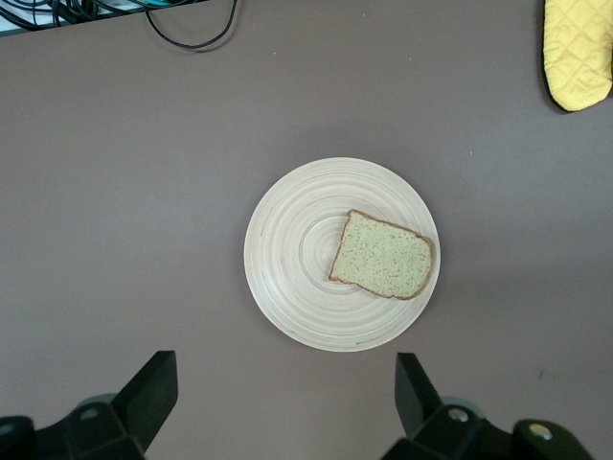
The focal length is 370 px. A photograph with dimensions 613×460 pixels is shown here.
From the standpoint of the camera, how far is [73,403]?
649 mm

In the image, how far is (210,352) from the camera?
633 mm

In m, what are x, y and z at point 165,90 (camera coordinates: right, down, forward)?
(-0.242, -0.241, 0.618)

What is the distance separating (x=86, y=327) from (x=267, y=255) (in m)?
0.348

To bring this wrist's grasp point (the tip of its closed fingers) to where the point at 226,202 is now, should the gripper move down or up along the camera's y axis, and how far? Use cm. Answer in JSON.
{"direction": "up", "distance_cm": 11.5}

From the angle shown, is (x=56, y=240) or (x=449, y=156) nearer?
(x=449, y=156)

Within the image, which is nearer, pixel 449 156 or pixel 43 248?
pixel 449 156

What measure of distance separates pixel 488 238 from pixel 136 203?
588 millimetres

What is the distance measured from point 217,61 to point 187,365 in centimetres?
51.5

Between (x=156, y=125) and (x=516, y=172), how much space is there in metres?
0.597

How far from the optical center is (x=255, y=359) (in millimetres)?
631

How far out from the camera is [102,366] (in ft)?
2.110

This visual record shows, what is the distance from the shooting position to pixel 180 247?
0.629 meters

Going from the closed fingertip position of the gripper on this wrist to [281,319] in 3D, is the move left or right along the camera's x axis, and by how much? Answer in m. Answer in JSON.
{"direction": "left", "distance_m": 0.036}

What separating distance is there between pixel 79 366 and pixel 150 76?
51.7cm

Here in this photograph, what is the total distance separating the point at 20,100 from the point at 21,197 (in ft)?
0.548

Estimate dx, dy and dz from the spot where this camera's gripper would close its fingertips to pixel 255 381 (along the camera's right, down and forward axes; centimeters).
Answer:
(-8.2, 19.0, 46.8)

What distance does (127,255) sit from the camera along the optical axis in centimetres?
63.3

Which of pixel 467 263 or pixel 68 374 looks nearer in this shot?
pixel 467 263

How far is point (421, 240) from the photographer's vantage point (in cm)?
55.6

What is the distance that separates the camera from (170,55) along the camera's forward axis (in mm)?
615

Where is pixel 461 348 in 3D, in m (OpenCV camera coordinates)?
(0.251, 0.189, 0.611)

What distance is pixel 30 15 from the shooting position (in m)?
0.624

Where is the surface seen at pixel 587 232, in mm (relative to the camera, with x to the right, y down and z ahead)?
(446, -3, 589)

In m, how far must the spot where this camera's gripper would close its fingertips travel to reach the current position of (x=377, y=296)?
0.451
